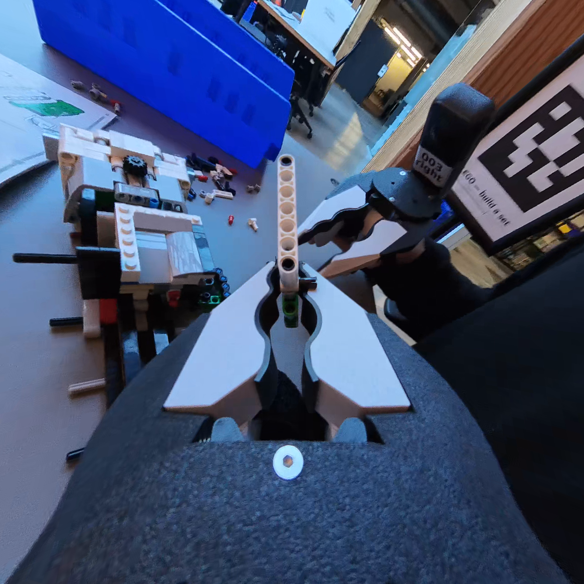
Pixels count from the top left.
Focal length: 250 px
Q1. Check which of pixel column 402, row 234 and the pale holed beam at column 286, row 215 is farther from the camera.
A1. Pixel column 402, row 234.

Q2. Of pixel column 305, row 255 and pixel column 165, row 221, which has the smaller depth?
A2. Pixel column 165, row 221.

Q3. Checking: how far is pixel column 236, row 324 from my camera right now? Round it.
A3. About 9 cm.

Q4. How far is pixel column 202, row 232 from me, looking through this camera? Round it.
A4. About 16 cm.

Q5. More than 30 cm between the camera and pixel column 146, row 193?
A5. No.

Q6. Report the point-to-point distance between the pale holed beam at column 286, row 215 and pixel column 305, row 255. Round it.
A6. About 23 cm.

